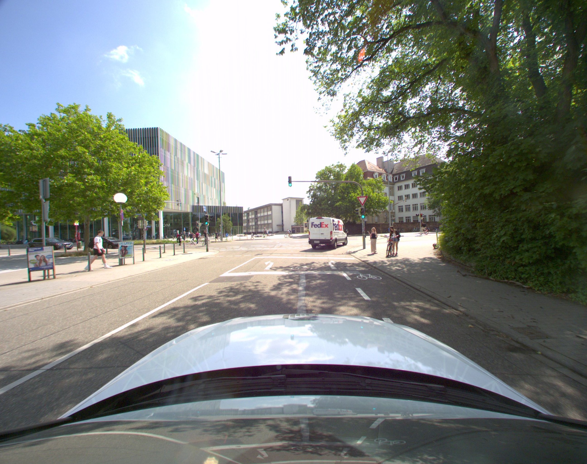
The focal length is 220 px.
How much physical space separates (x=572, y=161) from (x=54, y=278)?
15.7m

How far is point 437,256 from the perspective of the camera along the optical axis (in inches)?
407

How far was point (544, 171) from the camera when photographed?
554cm

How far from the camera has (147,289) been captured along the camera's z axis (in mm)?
6349

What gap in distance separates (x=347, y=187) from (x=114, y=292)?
4532 centimetres

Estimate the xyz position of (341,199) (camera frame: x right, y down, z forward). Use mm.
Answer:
(9310, -6511, 46429)

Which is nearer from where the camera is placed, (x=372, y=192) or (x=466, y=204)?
(x=466, y=204)

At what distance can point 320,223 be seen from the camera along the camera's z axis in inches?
670

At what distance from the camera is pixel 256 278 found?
7138 mm

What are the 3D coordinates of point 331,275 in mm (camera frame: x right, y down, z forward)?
(1159, 1490, 7451)

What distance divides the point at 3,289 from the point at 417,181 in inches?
588

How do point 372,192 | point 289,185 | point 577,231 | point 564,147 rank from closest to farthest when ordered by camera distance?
point 577,231 → point 564,147 → point 289,185 → point 372,192

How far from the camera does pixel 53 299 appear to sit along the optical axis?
5.86m

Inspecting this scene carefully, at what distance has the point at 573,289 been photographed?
4.28m

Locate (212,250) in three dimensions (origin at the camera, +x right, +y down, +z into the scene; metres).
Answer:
(-7.91, 1.84, 20.39)

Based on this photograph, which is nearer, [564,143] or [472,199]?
[564,143]

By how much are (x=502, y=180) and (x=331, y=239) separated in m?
11.5

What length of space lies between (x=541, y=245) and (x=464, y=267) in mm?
2933

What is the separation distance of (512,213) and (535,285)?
5.53 ft

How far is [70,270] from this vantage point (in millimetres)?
10945

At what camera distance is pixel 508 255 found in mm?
5677

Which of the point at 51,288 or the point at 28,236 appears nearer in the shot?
the point at 51,288

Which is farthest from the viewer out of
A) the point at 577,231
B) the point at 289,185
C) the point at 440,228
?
the point at 289,185
